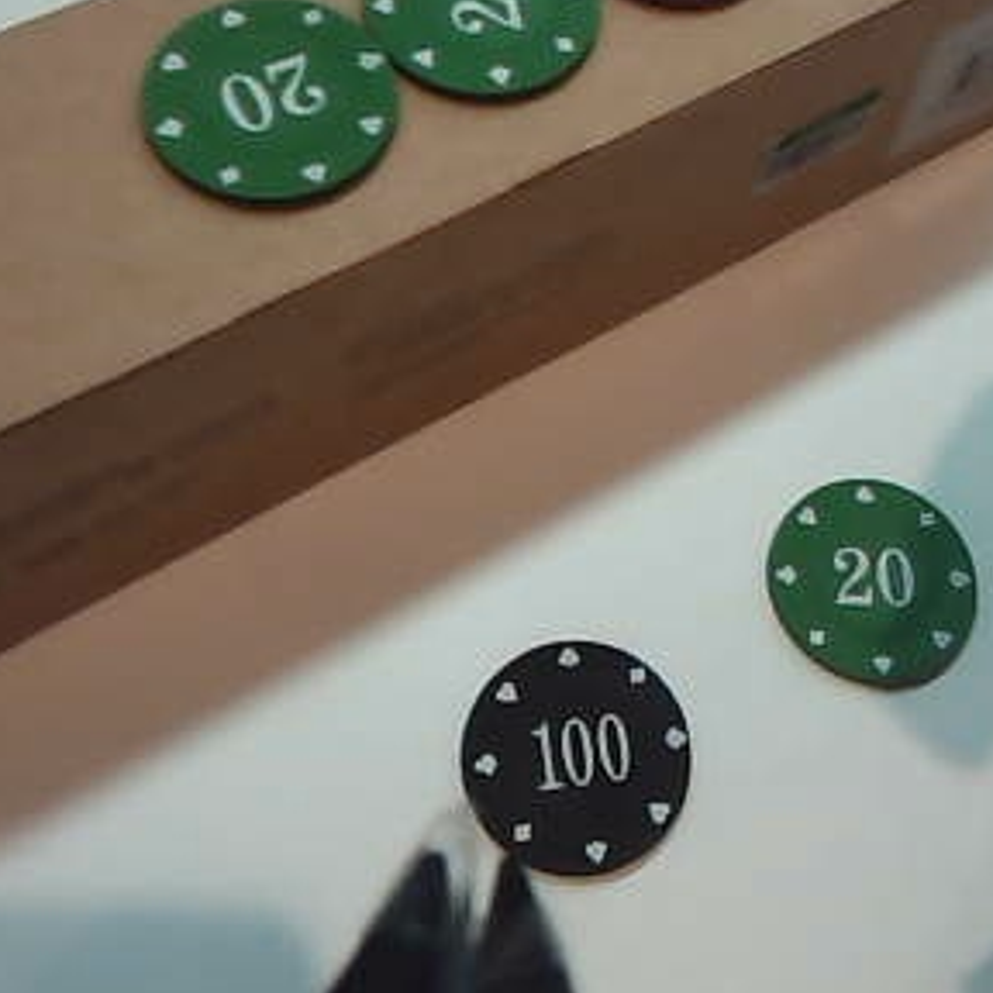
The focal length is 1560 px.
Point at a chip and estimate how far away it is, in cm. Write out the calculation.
Pixel: (574, 736)
Edges: (574, 643), (574, 874)
Span in the image = 874 − 643 = 231 px
Physical span ≈ 3.7 cm
Depth = focal length × physical span ÷ span in the image = 1560 × 3.7 ÷ 231 = 25.0 cm
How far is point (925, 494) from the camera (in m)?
0.296
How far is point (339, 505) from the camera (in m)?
0.280
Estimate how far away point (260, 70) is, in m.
0.240
